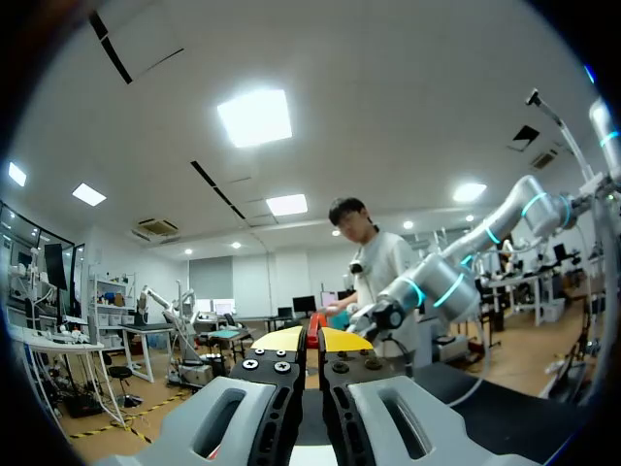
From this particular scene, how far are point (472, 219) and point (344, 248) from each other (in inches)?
142.55

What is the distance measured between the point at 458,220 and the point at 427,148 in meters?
3.228

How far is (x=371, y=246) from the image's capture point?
923 mm

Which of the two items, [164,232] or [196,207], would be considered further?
[164,232]

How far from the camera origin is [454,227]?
465.2cm

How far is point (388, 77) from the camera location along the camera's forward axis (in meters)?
1.229

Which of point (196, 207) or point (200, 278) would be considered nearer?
point (196, 207)

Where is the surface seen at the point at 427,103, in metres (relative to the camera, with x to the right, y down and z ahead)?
(1.094, -1.334, 1.458)

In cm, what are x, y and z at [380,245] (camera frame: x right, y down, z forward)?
(29.0, 2.3, 88.0)

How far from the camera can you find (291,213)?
3.478 meters

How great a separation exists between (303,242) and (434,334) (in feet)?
11.042

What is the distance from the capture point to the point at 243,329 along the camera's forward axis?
235.3cm

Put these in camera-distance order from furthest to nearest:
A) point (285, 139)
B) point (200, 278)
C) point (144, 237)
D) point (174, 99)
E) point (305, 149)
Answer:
point (200, 278) > point (144, 237) > point (305, 149) > point (285, 139) > point (174, 99)

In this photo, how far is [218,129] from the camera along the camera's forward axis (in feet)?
5.182

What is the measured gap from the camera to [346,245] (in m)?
4.852

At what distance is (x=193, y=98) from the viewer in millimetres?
1164

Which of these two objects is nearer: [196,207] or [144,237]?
[196,207]

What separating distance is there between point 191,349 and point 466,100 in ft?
14.038

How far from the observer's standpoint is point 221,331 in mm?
2143

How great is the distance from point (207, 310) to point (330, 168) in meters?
4.430

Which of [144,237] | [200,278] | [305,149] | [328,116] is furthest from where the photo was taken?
[200,278]

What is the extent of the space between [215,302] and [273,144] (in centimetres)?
415.7

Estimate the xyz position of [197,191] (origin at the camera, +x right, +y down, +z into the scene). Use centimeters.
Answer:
(-161.6, -66.1, 243.7)
